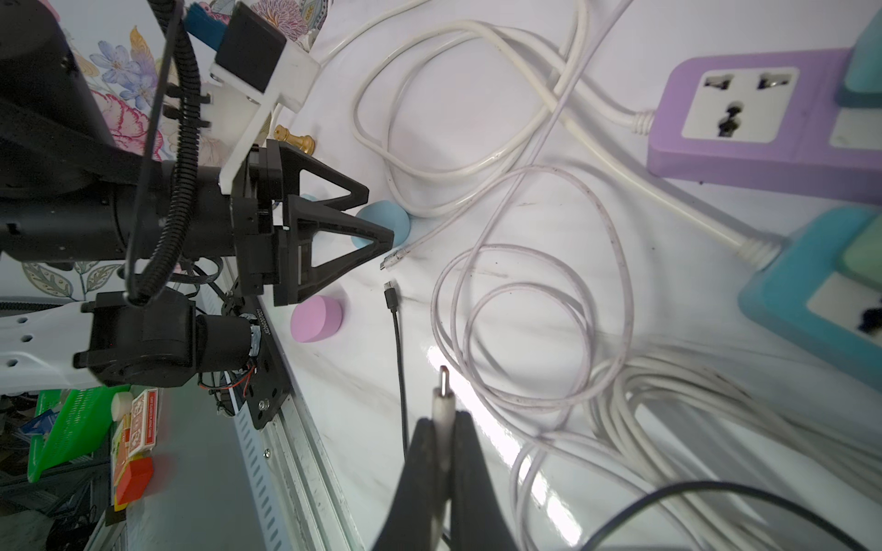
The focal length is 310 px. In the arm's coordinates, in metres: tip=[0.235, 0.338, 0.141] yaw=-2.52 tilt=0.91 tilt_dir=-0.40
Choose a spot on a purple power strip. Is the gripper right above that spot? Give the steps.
Purple power strip: pixel (764, 124)
Spot straight below the gripper: (537, 401)
Error right in the image ≈ 0.117 m
Error up in the image ≈ 0.117 m
Image right, in the arm's axes = (cos(yaw), sin(yaw)) = (cos(-2.52), sin(-2.52)) = (-0.813, -0.582)
Image up, in the arm's axes = (-sin(yaw), cos(yaw)) = (0.582, -0.813)
Move = error right × image right + error up × image up = 0.117 × (-0.813, -0.582) + 0.117 × (0.582, -0.813) = (-0.027, -0.163) m
Goal = tip + move = (0.235, 0.338) + (-0.027, -0.163) = (0.208, 0.175) m
Distance to move = √((-0.027)² + (-0.163)²) = 0.165 m
Lined up (within 0.02 m)? 0.165 ≥ 0.02, so no
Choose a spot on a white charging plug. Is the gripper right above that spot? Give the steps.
White charging plug: pixel (441, 398)
Spot straight below the gripper: (537, 401)
Error right in the image ≈ 0.009 m (measured parallel to the ground, though from here the point appears left of the landing spot)
Error up in the image ≈ 0.012 m
Image right, in the arm's axes = (cos(yaw), sin(yaw)) = (cos(-2.52), sin(-2.52)) = (-0.813, -0.582)
Image up, in the arm's axes = (-sin(yaw), cos(yaw)) = (0.582, -0.813)
Move = error right × image right + error up × image up = 0.009 × (-0.813, -0.582) + 0.012 × (0.582, -0.813) = (0.000, -0.015) m
Goal = tip + move = (0.235, 0.338) + (0.000, -0.015) = (0.235, 0.323) m
Distance to move = √(0.000² + (-0.015)²) = 0.015 m
Lined up (within 0.02 m)? 0.015 < 0.02, so yes
